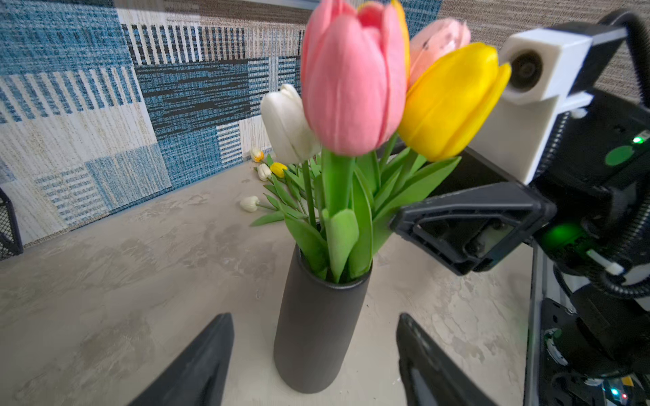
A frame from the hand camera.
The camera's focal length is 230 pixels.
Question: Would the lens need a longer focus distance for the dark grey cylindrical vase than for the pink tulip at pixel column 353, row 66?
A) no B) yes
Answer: B)

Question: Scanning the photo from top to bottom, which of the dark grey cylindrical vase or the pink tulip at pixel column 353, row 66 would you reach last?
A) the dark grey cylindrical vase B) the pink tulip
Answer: A)

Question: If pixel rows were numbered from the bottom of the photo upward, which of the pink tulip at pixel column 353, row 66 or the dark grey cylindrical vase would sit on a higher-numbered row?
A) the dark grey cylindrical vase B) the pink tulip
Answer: B)

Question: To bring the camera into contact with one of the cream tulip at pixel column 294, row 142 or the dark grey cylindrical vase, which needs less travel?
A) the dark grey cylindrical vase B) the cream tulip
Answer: B)

